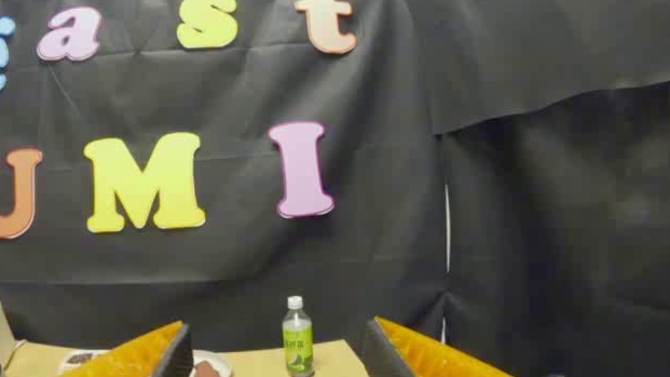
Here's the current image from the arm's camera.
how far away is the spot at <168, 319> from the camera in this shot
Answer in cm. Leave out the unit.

84.2

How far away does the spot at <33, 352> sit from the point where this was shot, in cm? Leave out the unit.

53.5

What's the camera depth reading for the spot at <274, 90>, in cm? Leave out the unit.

96.9

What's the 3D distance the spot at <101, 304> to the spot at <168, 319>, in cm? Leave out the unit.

20.5

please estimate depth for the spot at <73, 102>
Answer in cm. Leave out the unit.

76.0

